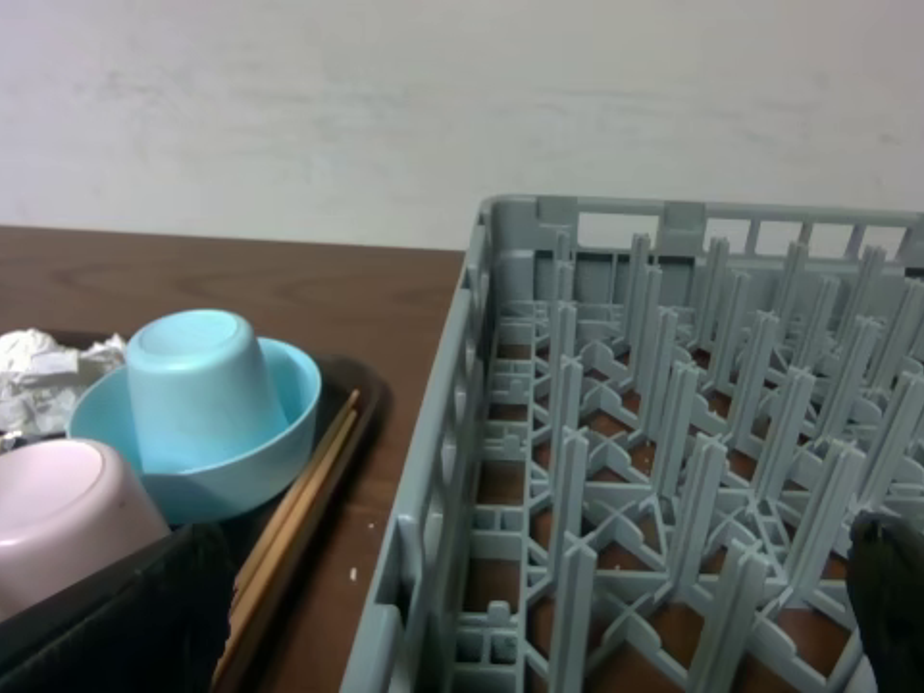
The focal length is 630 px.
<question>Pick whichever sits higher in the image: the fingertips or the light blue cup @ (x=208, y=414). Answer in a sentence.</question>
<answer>The light blue cup @ (x=208, y=414) is higher in the image.</answer>
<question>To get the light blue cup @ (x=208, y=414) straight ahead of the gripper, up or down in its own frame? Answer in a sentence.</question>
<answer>Go down.</answer>
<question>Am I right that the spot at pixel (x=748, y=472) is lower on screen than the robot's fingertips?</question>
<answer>No.</answer>
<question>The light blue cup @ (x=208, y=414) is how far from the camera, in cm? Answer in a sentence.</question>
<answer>Its depth is about 28.1 centimeters.</answer>
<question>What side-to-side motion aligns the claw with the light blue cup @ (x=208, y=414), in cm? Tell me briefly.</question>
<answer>Around 14.4 centimeters to the left.</answer>
